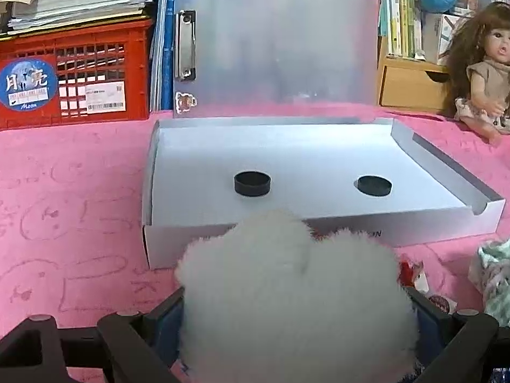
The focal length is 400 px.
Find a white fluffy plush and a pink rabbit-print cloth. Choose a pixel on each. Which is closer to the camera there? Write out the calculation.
White fluffy plush: pixel (290, 316), depth ≈ 11.7 cm
Pink rabbit-print cloth: pixel (41, 231), depth ≈ 28.0 cm
Comparison: 11.7 < 28.0
Closer to the camera: white fluffy plush
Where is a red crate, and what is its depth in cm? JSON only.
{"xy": [107, 52], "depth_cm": 48.8}
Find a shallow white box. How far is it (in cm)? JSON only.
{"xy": [315, 160], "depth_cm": 44.2}
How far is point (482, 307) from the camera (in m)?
0.26
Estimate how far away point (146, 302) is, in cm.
23.3
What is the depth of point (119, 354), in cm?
7.5
